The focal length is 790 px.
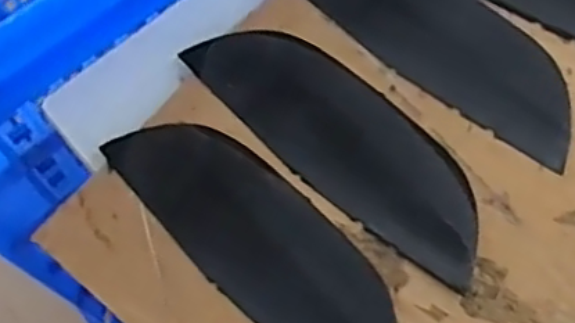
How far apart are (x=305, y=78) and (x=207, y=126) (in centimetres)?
4.5

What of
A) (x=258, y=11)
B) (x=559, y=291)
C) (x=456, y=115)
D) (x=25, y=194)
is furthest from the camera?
(x=25, y=194)

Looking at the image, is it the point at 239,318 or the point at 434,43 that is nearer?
the point at 239,318

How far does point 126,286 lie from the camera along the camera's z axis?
0.30 meters

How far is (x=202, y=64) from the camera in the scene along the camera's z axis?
0.33m

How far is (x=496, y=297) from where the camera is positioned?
0.940 ft

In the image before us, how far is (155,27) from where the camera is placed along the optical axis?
0.35 m

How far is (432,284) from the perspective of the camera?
0.953 feet

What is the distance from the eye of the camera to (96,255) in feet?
1.00

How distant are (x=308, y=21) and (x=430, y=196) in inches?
3.64

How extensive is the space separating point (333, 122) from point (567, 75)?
0.314 feet

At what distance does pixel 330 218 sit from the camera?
0.30 metres

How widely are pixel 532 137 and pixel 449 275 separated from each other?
2.57 inches

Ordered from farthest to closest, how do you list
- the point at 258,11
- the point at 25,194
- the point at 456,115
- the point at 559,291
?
the point at 25,194 > the point at 258,11 > the point at 456,115 > the point at 559,291

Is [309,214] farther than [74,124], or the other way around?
[74,124]

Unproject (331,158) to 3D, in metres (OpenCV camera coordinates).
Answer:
(0.018, -0.001, 0.312)

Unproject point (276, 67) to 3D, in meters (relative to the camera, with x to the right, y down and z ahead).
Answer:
(-0.005, -0.039, 0.329)

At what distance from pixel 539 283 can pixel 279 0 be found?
160 millimetres

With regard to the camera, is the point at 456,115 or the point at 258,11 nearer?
the point at 456,115

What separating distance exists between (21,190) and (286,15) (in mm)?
165

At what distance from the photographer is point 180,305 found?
0.967ft

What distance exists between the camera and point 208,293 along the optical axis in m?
0.30

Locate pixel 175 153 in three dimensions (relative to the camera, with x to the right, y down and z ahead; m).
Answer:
(-0.045, -0.003, 0.317)
